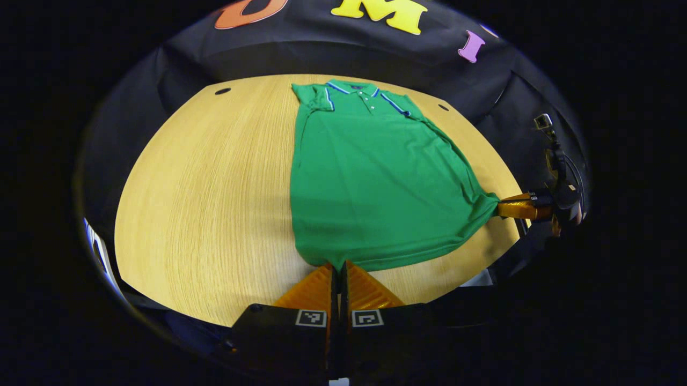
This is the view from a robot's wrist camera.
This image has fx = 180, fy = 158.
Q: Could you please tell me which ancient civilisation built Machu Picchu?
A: The Inca
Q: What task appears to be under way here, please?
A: Handling or folding a garment
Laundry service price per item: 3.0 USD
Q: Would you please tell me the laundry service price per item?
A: 3.0 USD
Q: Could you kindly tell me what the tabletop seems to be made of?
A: Wood, or a wood-look laminate
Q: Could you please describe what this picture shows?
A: A green short-sleeved polo shirt lies on a light wooden table while grippers with orange fingers hold its lower edge, with colourful letters on a dark backdrop behind.
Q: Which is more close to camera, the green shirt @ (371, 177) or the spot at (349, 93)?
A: the green shirt @ (371, 177)
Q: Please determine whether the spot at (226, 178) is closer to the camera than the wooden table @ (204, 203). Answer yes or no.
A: no
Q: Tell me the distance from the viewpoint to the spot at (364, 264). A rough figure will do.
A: 0.17 m
